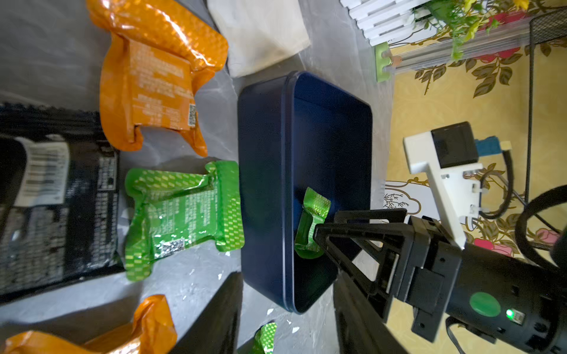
<question>Please identify which of the orange packet at (166,54) and the navy storage box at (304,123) is closest to the gripper fingertips.
1) the orange packet
2) the navy storage box</question>
<answer>1</answer>
<question>What's the remaining forward stroke to the green packet at (186,205)?
1) 3.3 inches
2) 1.8 inches</question>
<answer>2</answer>
<question>which direction should the robot hand go, and how much, to face the green packet at (186,205) straight on
1) right by 2.6 inches, then up by 0.4 inches
2) left by 2.6 inches, then up by 0.4 inches</question>
<answer>2</answer>
